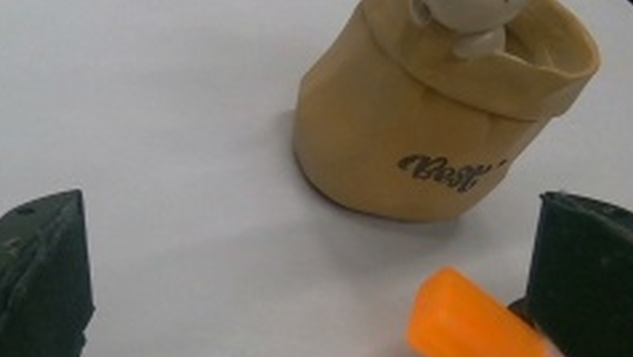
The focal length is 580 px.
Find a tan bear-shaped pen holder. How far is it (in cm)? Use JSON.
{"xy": [458, 62], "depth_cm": 16.8}
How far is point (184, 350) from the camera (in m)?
0.162
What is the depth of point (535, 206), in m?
0.263
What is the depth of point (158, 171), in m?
0.201
